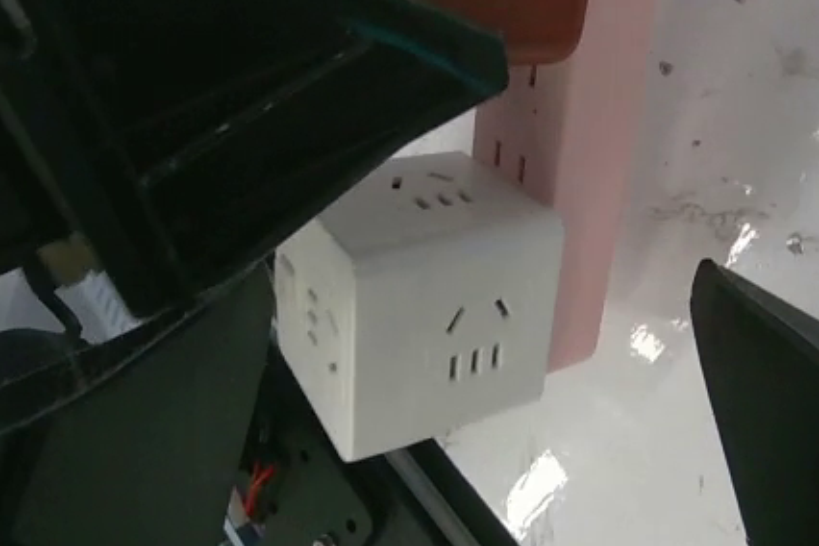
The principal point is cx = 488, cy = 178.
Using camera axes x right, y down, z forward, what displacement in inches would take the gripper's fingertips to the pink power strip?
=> (0.7, -1.3, 1.5)
